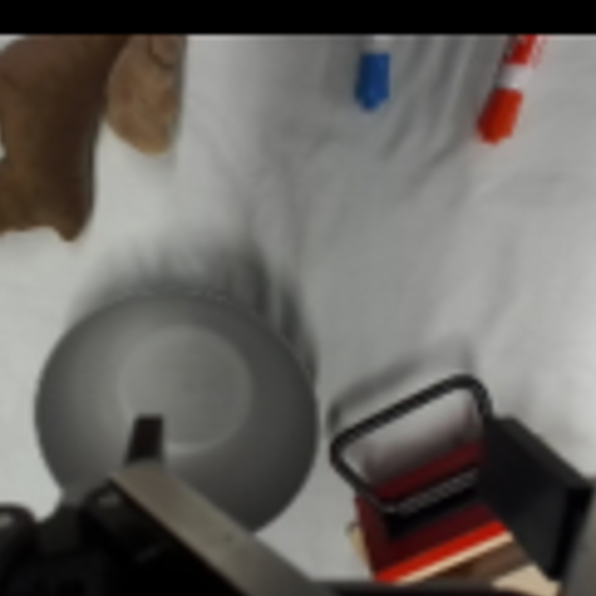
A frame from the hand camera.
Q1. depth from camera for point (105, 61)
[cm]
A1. About 31 cm.

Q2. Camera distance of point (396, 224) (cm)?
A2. About 39 cm.

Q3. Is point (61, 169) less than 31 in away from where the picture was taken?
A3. Yes.

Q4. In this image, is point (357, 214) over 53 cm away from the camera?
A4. No.

